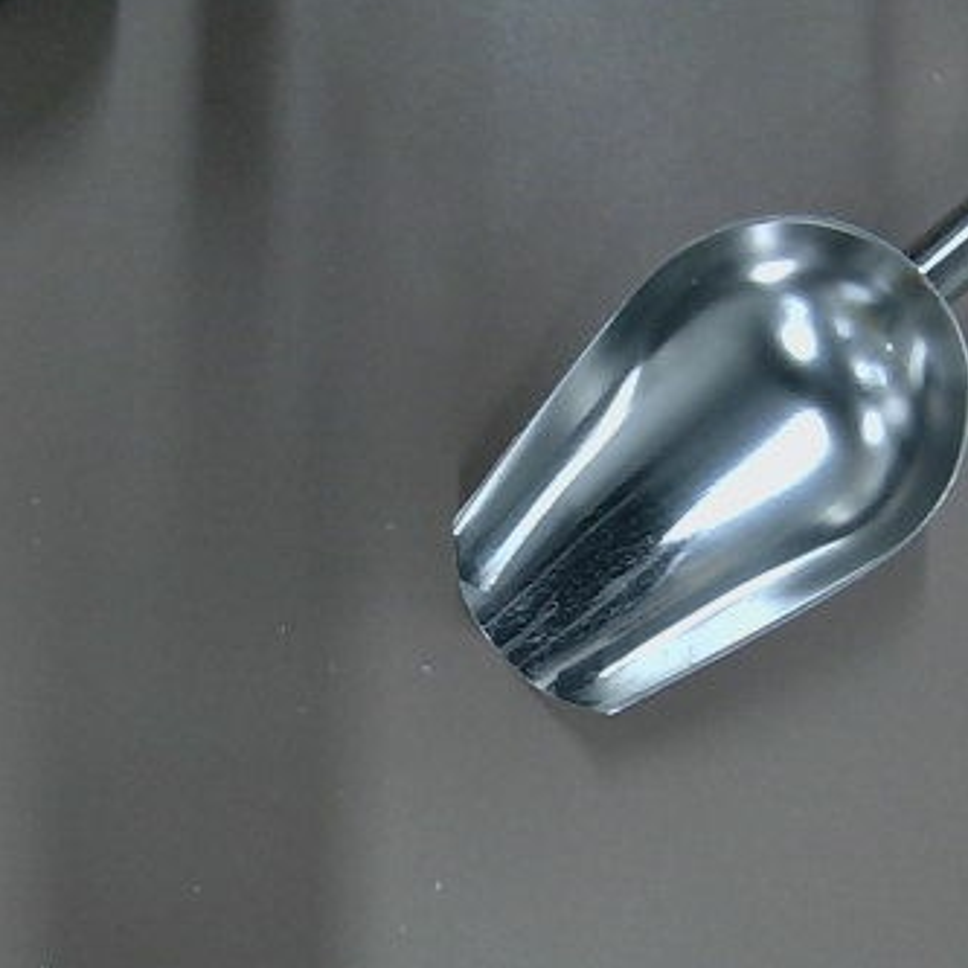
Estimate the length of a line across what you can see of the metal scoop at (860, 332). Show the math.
Real span ≈ 8.0 cm
Edges: (750, 222), (967, 440)
Apparent span = √((967 − 750)² + (440 − 222)²) = 308 px
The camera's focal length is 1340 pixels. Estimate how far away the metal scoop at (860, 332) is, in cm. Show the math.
Depth = focal length × real span / apparent span = 1340 × 8.0 / 308 = 34.8 cm
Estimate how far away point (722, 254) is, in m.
0.352
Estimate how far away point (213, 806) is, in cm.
39.1
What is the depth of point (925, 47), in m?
0.386
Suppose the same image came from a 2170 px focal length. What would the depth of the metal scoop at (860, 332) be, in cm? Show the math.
Depth = focal length × real span / apparent span = 2170 × 8.0 / 308 = 56.4 cm
